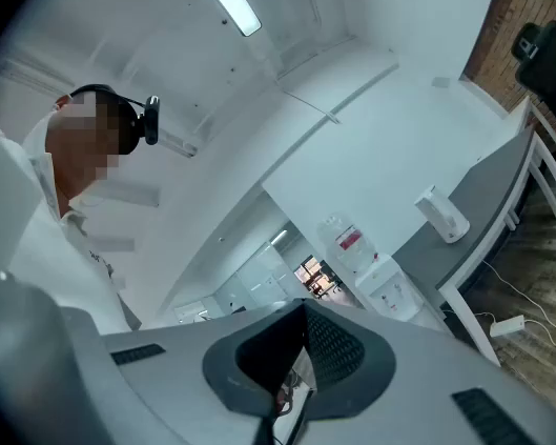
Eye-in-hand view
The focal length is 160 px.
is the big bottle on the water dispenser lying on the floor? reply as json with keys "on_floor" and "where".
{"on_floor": false, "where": "on top of the white water dispenser"}
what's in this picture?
it's a tilted view of a white room with a person wearing a head-mounted device, a water dispenser, a grey-topped table and part of a gripper in front.
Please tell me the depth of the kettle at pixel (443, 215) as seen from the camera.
0.41 m
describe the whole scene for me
the camera is tilted, looking across a bright room with white walls and a white ceiling. a person in a white top with gear strapped to their head is on the left, while a water dispenser and a grey-topped table are on the right. a dark gripper part sticks into view at the bottom, and there's a power strip with a white cable on the wood-look floor.
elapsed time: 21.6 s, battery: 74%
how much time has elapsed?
21.6 seconds have elapsed.
